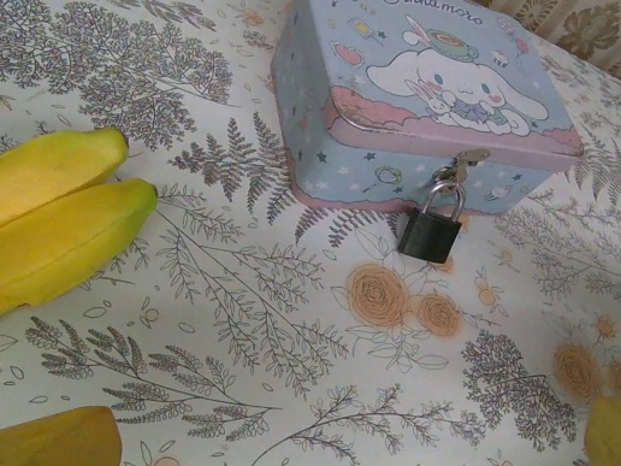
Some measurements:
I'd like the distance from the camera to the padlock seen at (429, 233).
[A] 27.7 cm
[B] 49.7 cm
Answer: A
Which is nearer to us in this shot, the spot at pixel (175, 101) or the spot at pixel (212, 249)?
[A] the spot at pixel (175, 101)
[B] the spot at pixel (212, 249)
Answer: B
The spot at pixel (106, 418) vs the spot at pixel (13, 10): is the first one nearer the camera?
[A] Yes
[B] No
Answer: A
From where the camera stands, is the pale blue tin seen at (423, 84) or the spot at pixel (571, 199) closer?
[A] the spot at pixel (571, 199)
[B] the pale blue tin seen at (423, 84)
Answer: B
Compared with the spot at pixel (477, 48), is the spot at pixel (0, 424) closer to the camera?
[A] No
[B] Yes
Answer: B
